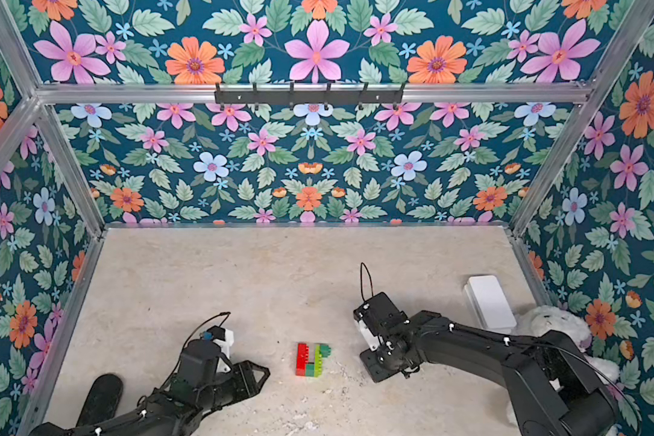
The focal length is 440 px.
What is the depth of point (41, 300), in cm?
102.2
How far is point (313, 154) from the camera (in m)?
1.094
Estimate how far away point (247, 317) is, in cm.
104.5
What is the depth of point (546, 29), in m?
0.858
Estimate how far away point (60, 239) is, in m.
1.102
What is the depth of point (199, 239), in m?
1.205
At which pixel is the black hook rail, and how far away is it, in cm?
(221, 97), 93.1 cm
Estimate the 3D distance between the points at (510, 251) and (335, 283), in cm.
49.6
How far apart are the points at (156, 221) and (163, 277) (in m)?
0.206
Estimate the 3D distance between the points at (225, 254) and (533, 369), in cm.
80.9
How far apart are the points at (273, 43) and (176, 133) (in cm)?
30.7
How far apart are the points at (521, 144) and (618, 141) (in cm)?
20.1
